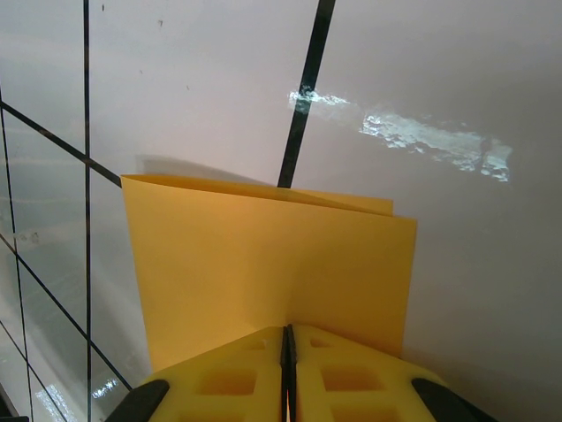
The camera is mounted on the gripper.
I'd like to know how much farther the spot at pixel x=50, y=385 is than the spot at pixel x=465, y=403 from where the camera is. Answer in centimeters.
Around 17.8 centimeters deeper.
I'd like to know how much farther the spot at pixel x=16, y=175 is than the spot at pixel x=115, y=108 from where the camera is. Answer in centimeters.
Around 7.8 centimeters deeper.
I'd like to know how much farther the spot at pixel x=16, y=157 is than the spot at pixel x=344, y=119 from where the camera is. Answer in centimeters.
Around 12.5 centimeters deeper.
